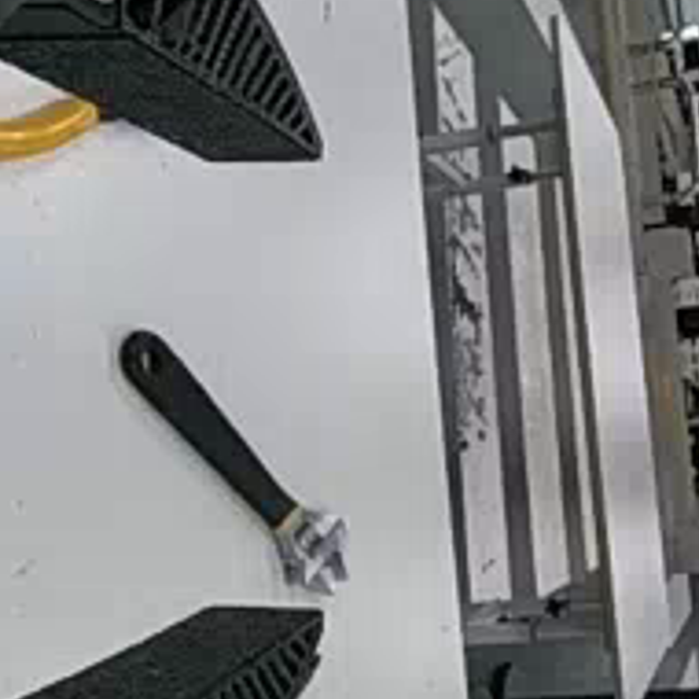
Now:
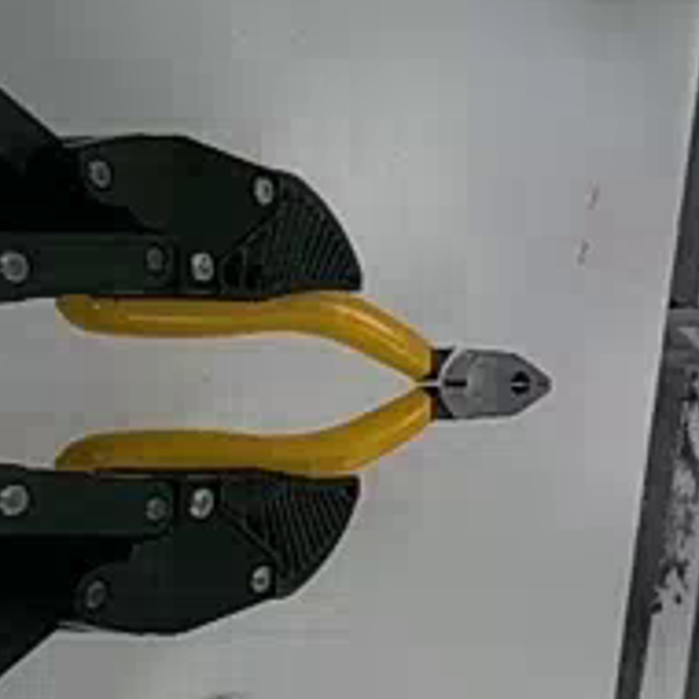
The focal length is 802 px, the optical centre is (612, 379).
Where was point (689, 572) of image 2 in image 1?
[487, 409]
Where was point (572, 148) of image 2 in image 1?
out of view
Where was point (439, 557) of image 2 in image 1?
[270, 255]
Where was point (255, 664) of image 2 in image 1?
[151, 308]
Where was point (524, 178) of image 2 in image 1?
out of view
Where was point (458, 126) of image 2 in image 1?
out of view
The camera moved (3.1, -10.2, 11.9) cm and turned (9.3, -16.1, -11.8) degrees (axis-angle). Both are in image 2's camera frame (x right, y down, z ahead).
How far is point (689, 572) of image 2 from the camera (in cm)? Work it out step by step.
Same point in image 1: (487, 409)
Lens distortion: small
With the camera's turn undone = (487, 409) rotated by (-9.3, 16.1, 11.8) degrees = (695, 537)
Disparity in y = 537 - 572 = -35 px
Pixels from centre = 537 - 379 = 158 px
Depth = (focal length · move down - pixels from centre · move ahead) / disparity = (802 · (-10.2) - 158 · 11.9) / (-35) = (-8180.4 - 1880.2) / (-35) = -10060.6 / (-35) = 287.4 cm
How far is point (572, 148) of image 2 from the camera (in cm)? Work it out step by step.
Same point in image 1: out of view, so can't triangulate
Depth by eye ≈ 47.4 cm
